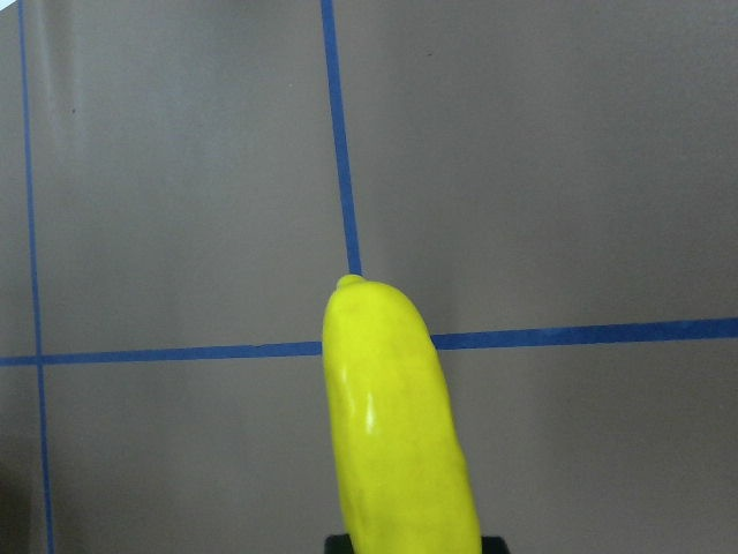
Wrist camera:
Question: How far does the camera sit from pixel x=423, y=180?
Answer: 348 millimetres

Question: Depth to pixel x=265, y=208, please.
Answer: 412 millimetres

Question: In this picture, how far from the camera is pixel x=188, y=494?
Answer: 454 millimetres

